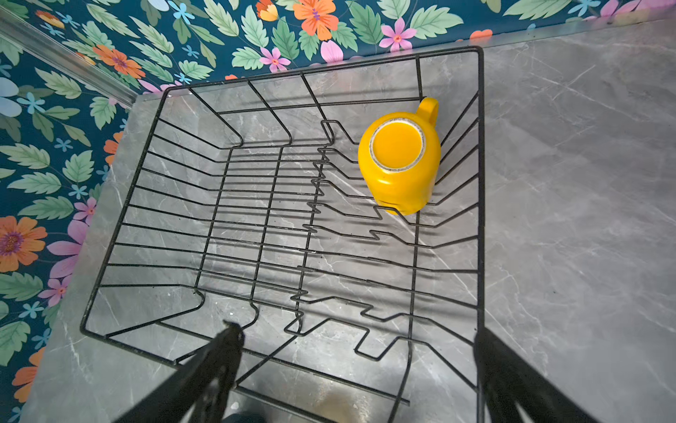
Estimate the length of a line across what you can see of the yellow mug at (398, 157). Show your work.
Actual size ≈ 7.5 cm
Endpoints: (358, 159), (440, 155)
Size in the image = √((440 − 358)² + (159 − 155)²) = 82 px
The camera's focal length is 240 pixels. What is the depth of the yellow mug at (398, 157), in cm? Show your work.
Distance from the camera = focal length × actual size ÷ size in the image = 240 × 7.5 ÷ 82 = 22.0 cm
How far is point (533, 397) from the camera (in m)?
0.063
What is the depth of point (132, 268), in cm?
45.9
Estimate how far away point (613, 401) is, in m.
0.223
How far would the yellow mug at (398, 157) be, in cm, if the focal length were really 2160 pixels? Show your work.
Distance from the camera = focal length × actual size ÷ size in the image = 2160 × 7.5 ÷ 82 = 197.6 cm
